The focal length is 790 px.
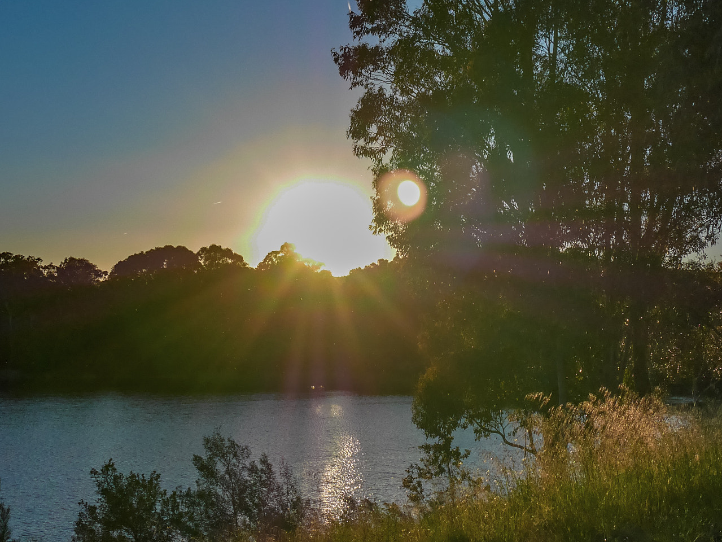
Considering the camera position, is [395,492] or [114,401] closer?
[395,492]

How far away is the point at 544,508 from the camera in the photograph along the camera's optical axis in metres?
6.16

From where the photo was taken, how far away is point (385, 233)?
54.7ft

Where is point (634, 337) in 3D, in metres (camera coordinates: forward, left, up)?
(16.06, -5.56, -1.35)

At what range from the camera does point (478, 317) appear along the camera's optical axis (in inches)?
685

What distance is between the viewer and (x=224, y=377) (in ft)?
209

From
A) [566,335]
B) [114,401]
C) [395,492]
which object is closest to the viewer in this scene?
[566,335]

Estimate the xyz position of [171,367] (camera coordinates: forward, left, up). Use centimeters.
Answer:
(6766, 1594, -810)

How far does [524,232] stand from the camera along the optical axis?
52.5 ft

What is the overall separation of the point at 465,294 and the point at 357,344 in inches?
1853

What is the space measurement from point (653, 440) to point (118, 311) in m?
69.2

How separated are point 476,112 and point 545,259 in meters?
3.27

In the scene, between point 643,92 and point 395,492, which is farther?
point 395,492

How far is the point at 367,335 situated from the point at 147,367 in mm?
19780

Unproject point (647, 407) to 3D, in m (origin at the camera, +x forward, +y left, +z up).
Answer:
(8.70, -3.13, -1.49)

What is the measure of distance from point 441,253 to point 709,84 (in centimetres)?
645

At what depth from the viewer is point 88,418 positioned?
43220 mm

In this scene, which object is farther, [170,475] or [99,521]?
[170,475]

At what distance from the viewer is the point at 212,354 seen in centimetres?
6633

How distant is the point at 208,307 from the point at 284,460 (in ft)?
171

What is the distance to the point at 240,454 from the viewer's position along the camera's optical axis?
23.2 meters

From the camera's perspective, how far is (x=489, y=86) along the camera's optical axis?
599 inches

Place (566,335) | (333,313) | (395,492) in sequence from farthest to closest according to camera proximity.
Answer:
1. (333,313)
2. (395,492)
3. (566,335)
